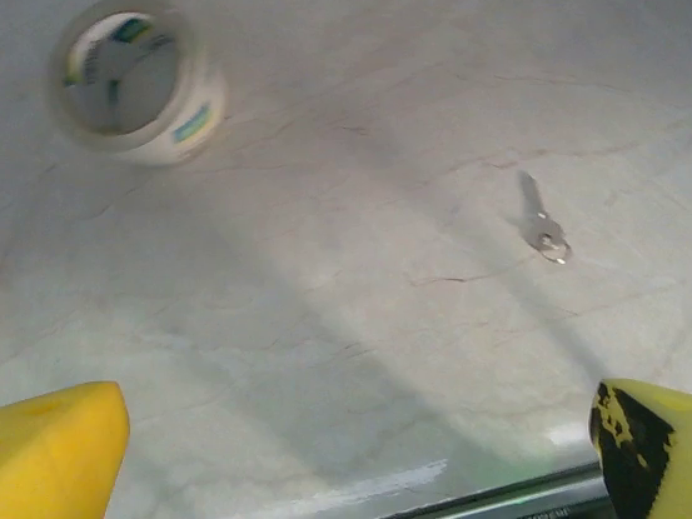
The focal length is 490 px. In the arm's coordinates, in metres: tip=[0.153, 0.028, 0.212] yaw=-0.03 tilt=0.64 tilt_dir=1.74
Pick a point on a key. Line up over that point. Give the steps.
Key: at (546, 234)
Going straight down, the gripper lands at: (408, 335)
Gap right in the image ≈ 0.082 m
Gap up in the image ≈ 0.057 m
Image right, in the arm's axes = (cos(yaw), sin(yaw)) = (cos(-0.03), sin(-0.03)) = (1.000, -0.030)
Image up, in the arm's axes = (-sin(yaw), cos(yaw)) = (0.030, 1.000)
Move = gap right × image right + gap up × image up = 0.082 × (1.000, -0.030) + 0.057 × (0.030, 1.000) = (0.084, 0.055) m
Target = tip + move = (0.153, 0.028) + (0.084, 0.055) = (0.237, 0.083) m
Distance to move = √(0.084² + 0.055²) = 0.100 m
Lined up already (within 0.02 m)? 0.100 ≥ 0.02, so no
